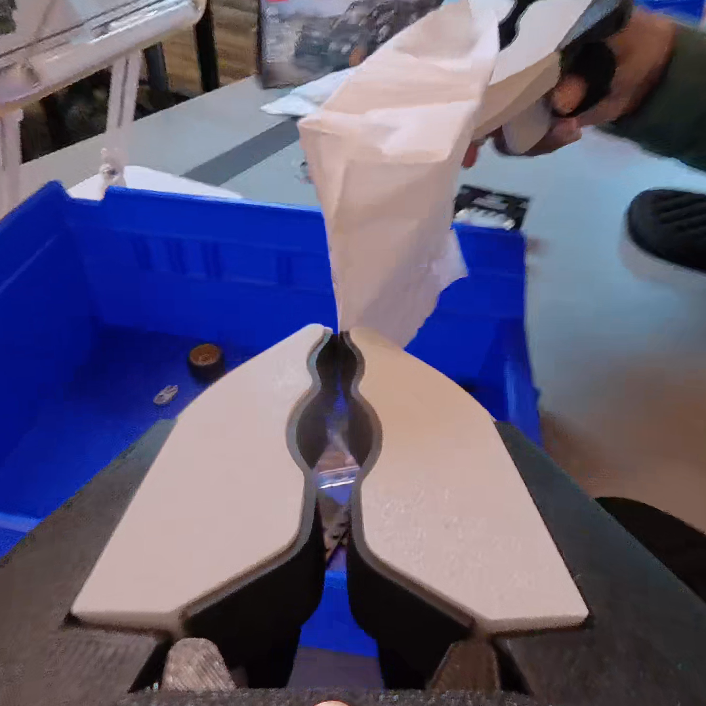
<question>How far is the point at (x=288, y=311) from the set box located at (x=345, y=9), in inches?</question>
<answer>About 23 inches apart.</answer>
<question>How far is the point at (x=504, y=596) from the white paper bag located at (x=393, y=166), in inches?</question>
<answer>About 3 inches apart.</answer>
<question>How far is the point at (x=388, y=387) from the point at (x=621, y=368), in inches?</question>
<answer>About 13 inches apart.</answer>
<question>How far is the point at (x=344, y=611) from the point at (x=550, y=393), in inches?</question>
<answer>About 9 inches apart.</answer>
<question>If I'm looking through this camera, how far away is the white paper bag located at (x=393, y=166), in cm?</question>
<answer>Its depth is about 11 centimeters.</answer>
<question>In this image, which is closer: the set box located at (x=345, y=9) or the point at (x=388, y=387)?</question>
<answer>The point at (x=388, y=387) is closer.</answer>
